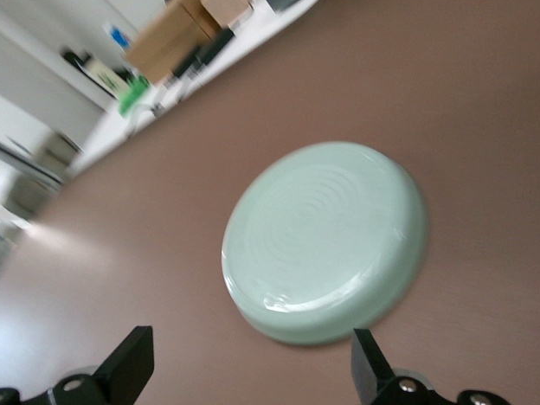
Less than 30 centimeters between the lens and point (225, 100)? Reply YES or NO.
NO
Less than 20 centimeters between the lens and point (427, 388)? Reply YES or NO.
YES
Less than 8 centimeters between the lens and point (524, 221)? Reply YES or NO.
NO
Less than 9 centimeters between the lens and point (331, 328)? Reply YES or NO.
NO
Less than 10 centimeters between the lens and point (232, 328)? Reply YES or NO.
NO
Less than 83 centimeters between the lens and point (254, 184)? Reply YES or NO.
YES
